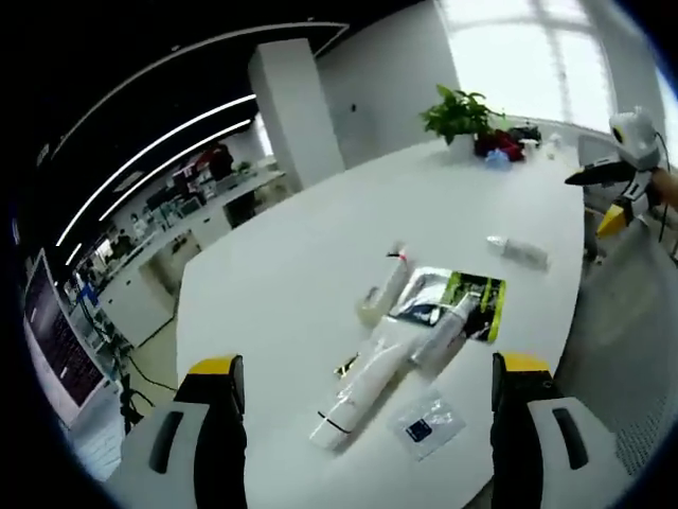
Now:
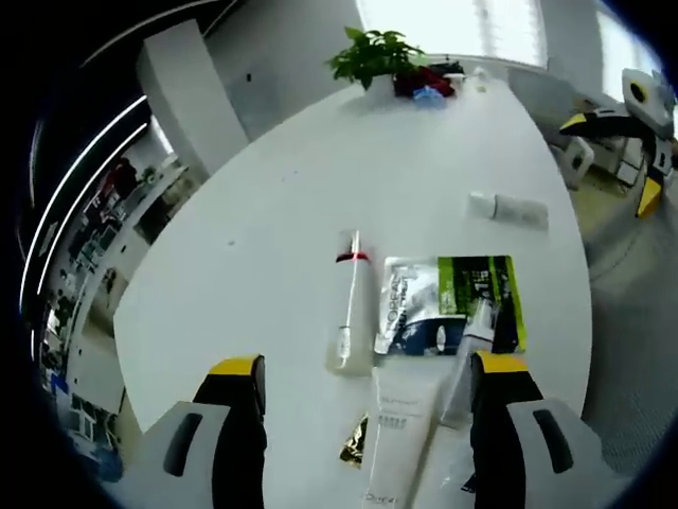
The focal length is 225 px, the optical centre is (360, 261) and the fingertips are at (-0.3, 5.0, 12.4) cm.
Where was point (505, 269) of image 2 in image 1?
[498, 288]
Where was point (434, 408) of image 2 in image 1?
[407, 353]
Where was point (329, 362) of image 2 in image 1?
[357, 304]
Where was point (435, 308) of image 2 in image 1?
[438, 298]
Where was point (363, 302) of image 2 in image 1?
[393, 286]
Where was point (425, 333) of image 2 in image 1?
[424, 311]
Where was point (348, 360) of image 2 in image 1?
[369, 306]
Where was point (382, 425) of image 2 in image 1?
[369, 352]
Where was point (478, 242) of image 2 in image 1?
[485, 268]
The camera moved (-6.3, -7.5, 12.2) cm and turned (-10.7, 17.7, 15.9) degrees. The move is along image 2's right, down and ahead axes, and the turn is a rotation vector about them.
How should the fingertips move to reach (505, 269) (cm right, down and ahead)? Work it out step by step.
Match in image 1: (498, 288)
Lens distortion: large, but it has little effect on this depth
Corrected for the turn = (498, 288) rotated by (10.7, -17.7, -15.9) degrees = (413, 220)
Shift in x = 413 - 505 = -92 px
Pixels from centre = 413 - 360 = 53 px
Depth = (focal length * move right - pixels from centre * move ahead) / shift = (225 * (-6.3) - 53 * 12.2) / (-92) = (-1417.5 - 646.6) / (-92) = -2064.1 / (-92) = 22.4 cm
Right of the camera: about 17.0 cm
Down from the camera: about 1.0 cm
From the fingertips = (right, down, depth) - fingertips = (17.0, 1.0, 22.4) - (-0.3, 5.0, 12.4) = (17.3, -4.0, 10.0) cm
Between the fingers? no
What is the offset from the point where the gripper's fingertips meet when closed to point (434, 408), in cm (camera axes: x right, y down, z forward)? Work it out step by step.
Match in image 1: (407, 353)
Lens distortion: too large to triangulate
Depth: about 15.0 cm
Right of the camera: about 6.2 cm
Down from the camera: about 12.2 cm
From the fingertips = (right, down, depth) - fingertips = (6.2, 12.2, 15.0) - (-0.3, 5.0, 12.4) = (6.5, 7.2, 2.6) cm
Between the fingers? no
